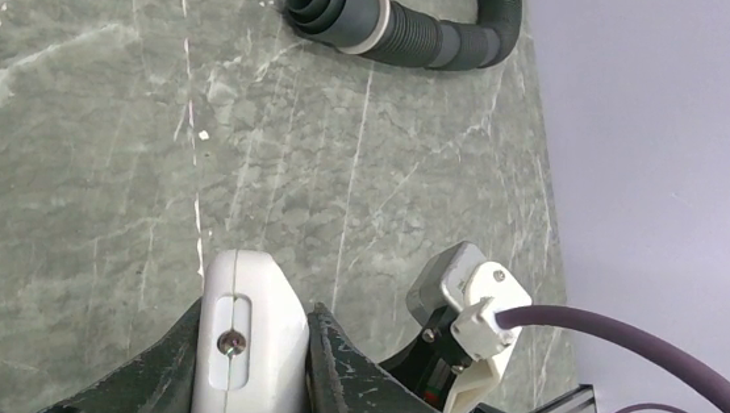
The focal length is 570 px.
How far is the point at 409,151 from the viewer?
1.758ft

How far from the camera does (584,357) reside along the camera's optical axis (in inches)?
31.98

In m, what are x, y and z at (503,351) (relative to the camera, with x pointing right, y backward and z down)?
(0.059, -0.252, 0.063)

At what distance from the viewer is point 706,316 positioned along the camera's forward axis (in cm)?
73.5

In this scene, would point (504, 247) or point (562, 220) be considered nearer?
point (504, 247)

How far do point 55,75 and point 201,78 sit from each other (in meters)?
0.095

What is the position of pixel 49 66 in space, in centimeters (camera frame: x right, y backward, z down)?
(-16.0, -27.4, -7.2)

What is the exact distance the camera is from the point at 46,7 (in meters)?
0.279

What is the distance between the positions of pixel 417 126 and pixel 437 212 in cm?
8.3

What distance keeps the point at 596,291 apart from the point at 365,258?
47.7 cm

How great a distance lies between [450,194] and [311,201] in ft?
0.688

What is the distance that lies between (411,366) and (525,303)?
0.240 feet

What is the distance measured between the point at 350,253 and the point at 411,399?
1.150 ft

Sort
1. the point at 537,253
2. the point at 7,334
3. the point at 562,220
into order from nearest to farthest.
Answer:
the point at 7,334
the point at 537,253
the point at 562,220

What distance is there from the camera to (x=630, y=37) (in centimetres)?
81.0

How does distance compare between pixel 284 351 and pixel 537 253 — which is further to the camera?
pixel 537 253

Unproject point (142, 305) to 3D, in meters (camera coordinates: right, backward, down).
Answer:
(-0.120, -0.292, 0.054)

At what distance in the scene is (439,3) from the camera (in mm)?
637

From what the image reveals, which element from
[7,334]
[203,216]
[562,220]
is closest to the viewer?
[7,334]

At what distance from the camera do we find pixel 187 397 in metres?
0.089

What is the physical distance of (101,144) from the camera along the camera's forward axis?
0.291 metres

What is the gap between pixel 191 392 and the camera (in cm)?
9.3

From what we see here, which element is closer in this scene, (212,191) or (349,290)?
(212,191)
